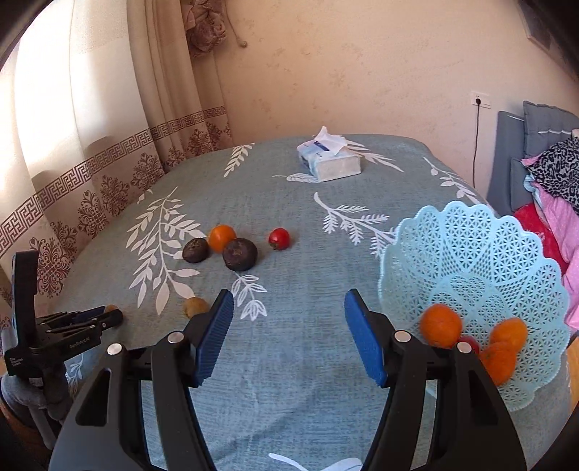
Horizontal position check: is the pale blue lattice basket at (469, 260) right or left of the small red tomato at (278, 239) in the image?
right
Is a gripper opening of 2 cm too small to fit around the larger dark fruit at (240, 254)? Yes or no?
Yes.
Getting the larger dark fruit at (240, 254) to the pale blue lattice basket at (469, 260) means moving it which way on screen, right or left?
right
